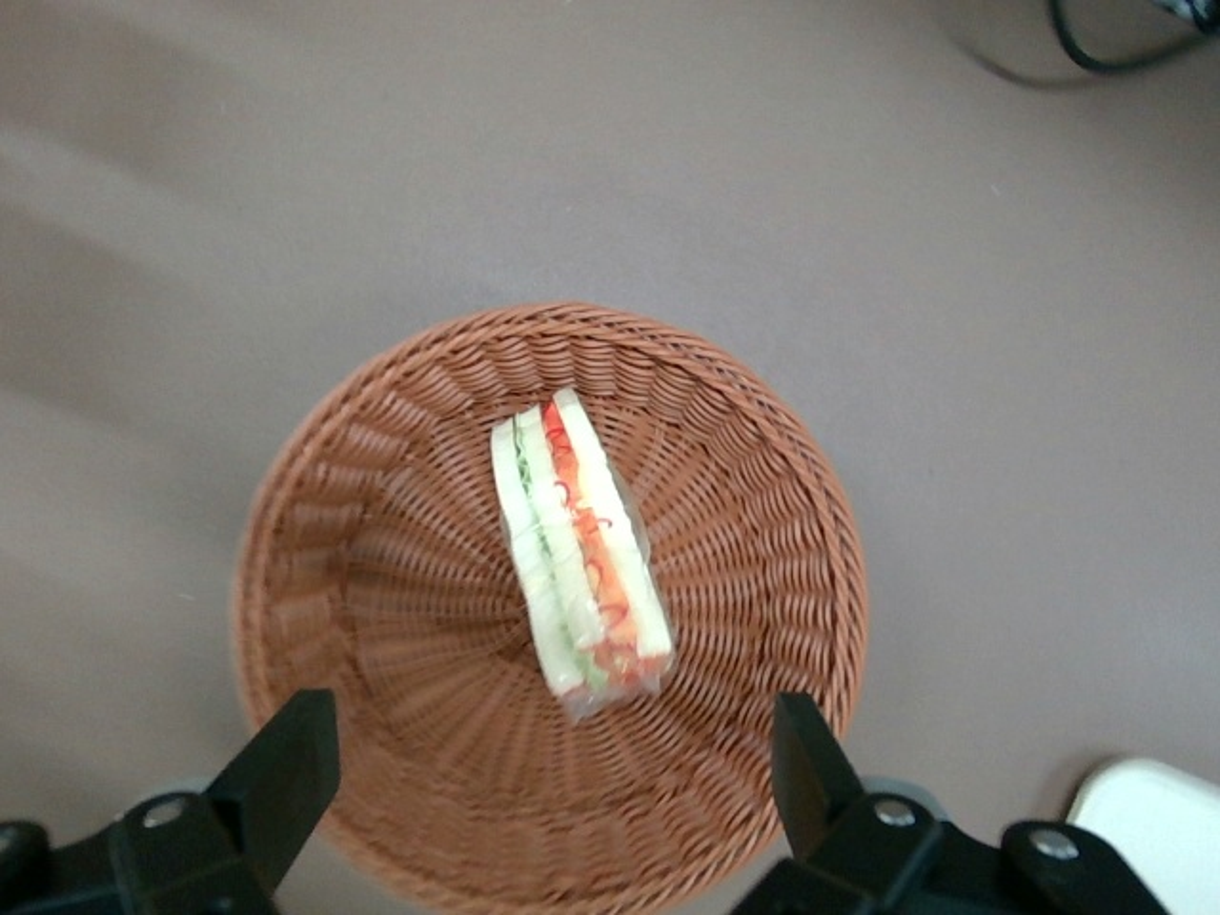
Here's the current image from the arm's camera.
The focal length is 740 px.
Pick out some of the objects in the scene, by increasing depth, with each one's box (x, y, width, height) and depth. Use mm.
wrapped sandwich: [492, 389, 183, 330]; 268 mm
brown wicker basket: [234, 303, 631, 612]; 376 mm
white plastic object: [1068, 759, 152, 156]; 414 mm

